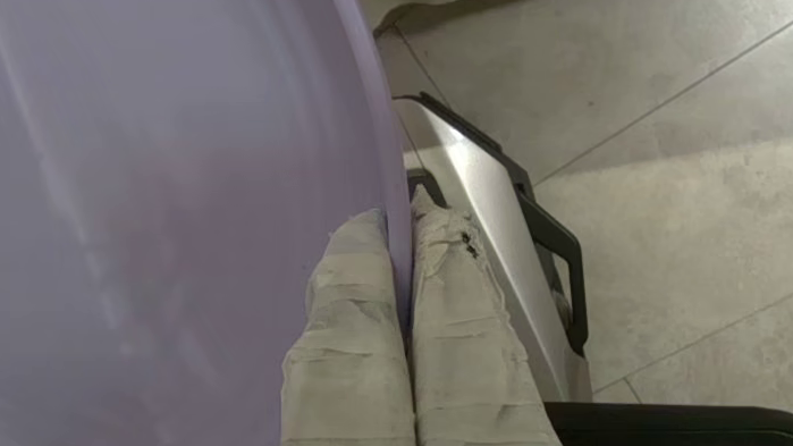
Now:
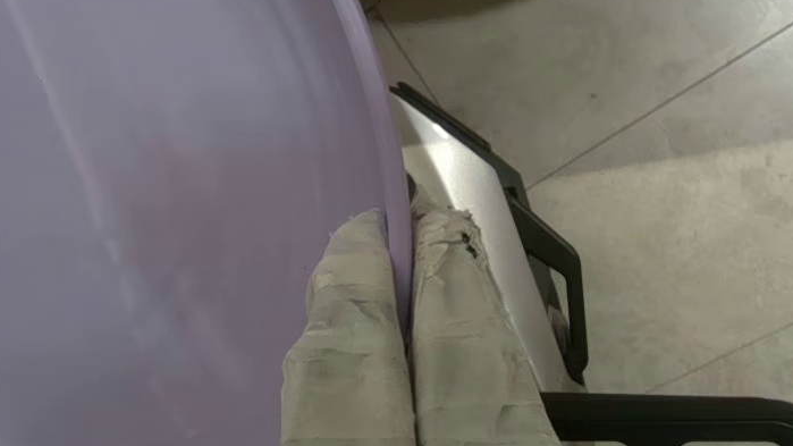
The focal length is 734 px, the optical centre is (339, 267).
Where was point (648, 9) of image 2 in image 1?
[639, 26]
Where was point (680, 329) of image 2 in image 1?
[670, 312]
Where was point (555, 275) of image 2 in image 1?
[558, 261]
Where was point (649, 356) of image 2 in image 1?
[643, 337]
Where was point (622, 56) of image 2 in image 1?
[616, 67]
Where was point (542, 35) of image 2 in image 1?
[545, 49]
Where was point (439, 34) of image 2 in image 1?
[452, 48]
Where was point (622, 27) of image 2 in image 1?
[616, 42]
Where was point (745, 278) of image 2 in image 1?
[728, 265]
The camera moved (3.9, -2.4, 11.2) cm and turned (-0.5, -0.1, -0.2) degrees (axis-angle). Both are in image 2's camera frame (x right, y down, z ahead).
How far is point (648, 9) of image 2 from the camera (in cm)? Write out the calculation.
In image 1: (639, 26)
Lens distortion: small
Without the rotation = (639, 26) rotated by (0.5, 0.1, 0.2) degrees = (642, 20)
Shift in y = 20 − 9 = 11 px
Pixels from centre = 20 − 267 = -247 px
Depth = (focal length × move down − pixels from centre × move ahead) / shift = (734 × (-2.4) − (-247) × 11.2) / 11 = (-1761.6 − (-2766.4)) / 11 = 1004.8 / 11 = 91.3 cm
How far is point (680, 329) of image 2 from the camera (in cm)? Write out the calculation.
In image 1: (670, 312)
Lens distortion: small
Without the rotation = (670, 312) rotated by (0.5, 0.1, 0.2) degrees = (671, 307)
Shift in y = 307 − 329 = -22 px
Pixels from centre = 307 − 267 = 40 px
Depth = (focal length × move down − pixels from centre × move ahead) / shift = (734 × (-2.4) − 40 × 11.2) / (-22) = (-1761.6 − 448) / (-22) = -2209.6 / (-22) = 100.4 cm
